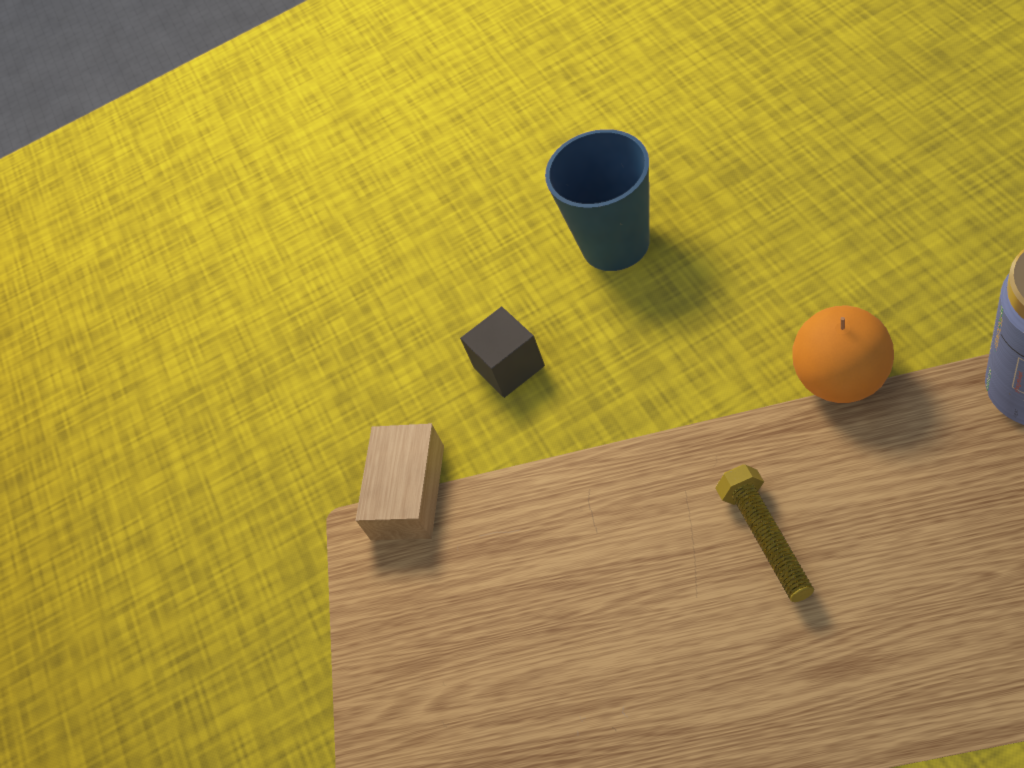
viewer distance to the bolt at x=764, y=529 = 69.0 centimetres.
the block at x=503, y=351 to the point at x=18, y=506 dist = 38.7 centimetres.
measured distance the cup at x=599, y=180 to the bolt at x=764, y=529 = 29.7 centimetres.
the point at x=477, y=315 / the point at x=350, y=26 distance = 38.9 centimetres.
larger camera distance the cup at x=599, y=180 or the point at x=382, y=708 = The cup at x=599, y=180.
